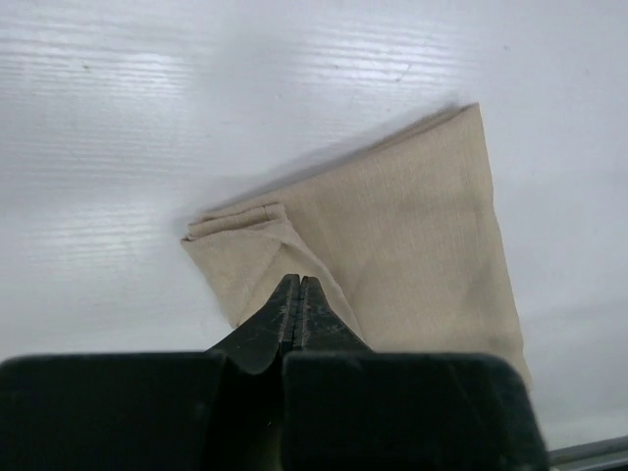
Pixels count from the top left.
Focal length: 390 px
Say whether pixel (572, 30) sits closer to the lens than pixel (323, 434) does.
a. No
b. Yes
a.

Pixel (580, 123) nearer to the lens than pixel (582, 431)?
a. No
b. Yes
b.

Range to pixel (543, 429)?
a. 1043 mm
b. 369 mm
c. 620 mm
b.

Pixel (454, 348) vs pixel (338, 41), which is nearer the lens?
a. pixel (338, 41)
b. pixel (454, 348)
a.

